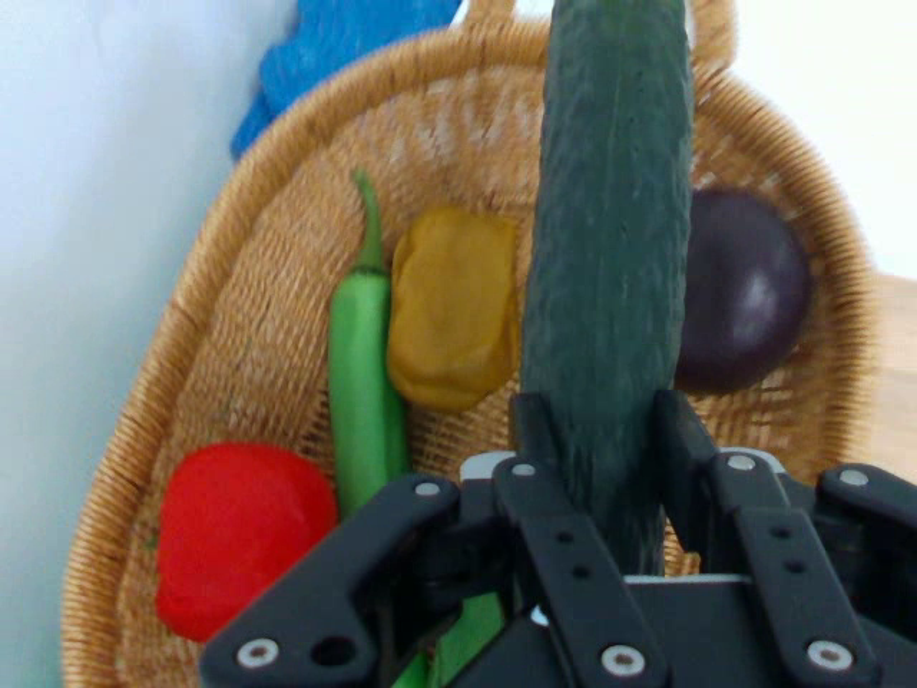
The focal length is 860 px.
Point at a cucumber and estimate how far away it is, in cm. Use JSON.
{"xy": [612, 214], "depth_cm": 17.7}
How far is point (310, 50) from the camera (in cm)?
53.2
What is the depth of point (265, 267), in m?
0.382
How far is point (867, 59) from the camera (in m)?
0.446
